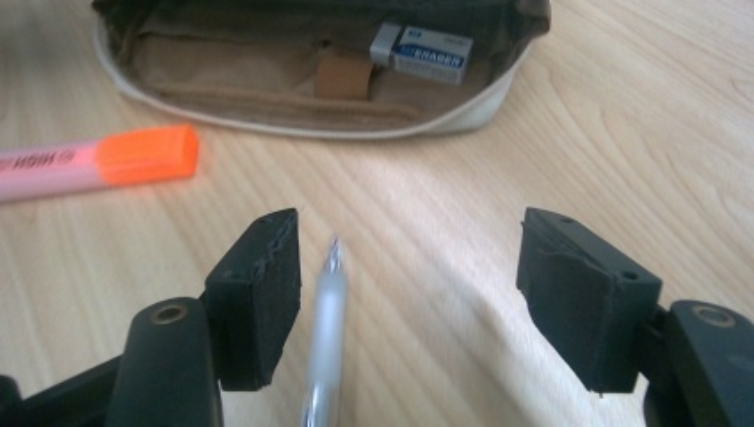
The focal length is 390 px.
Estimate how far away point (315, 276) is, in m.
0.150
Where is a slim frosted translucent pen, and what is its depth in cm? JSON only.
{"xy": [326, 353], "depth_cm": 13.0}
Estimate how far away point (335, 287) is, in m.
0.141
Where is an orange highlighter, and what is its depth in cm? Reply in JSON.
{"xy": [148, 155], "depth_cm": 17.2}
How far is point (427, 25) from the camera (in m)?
0.176
